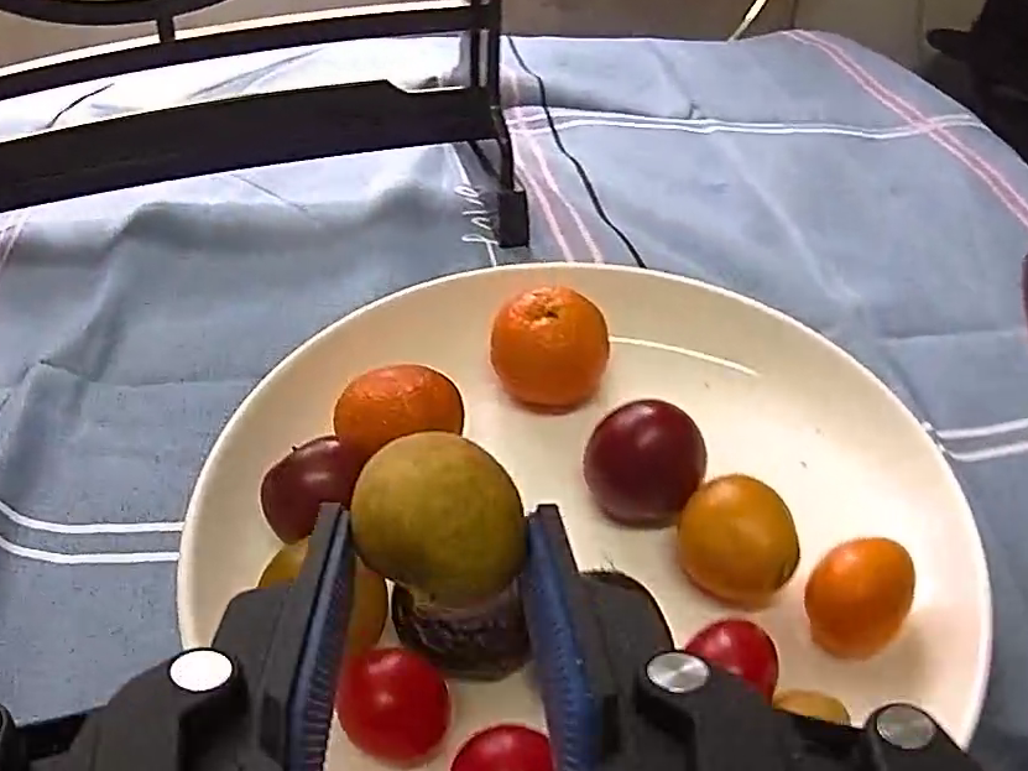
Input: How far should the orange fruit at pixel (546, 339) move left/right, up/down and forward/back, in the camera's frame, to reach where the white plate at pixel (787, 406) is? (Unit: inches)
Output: 3.9 right, 1.0 down, 0.3 forward
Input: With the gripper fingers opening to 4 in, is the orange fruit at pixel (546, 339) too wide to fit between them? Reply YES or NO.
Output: NO.
